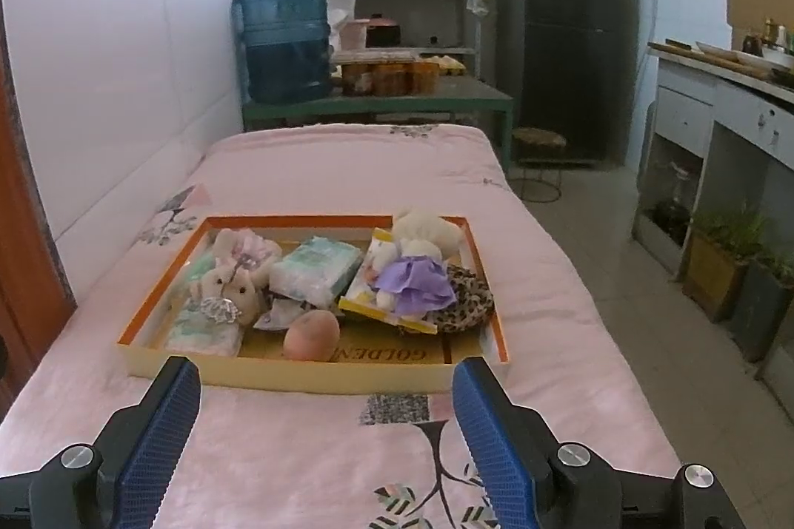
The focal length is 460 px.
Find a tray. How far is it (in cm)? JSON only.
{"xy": [315, 377], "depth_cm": 31.5}
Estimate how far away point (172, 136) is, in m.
0.762
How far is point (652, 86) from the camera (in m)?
1.867
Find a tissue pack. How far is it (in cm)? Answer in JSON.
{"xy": [319, 266], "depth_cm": 36.9}
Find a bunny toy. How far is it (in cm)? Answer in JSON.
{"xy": [230, 288], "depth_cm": 35.5}
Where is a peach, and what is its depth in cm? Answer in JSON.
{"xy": [311, 333], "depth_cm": 33.1}
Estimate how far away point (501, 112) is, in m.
1.286
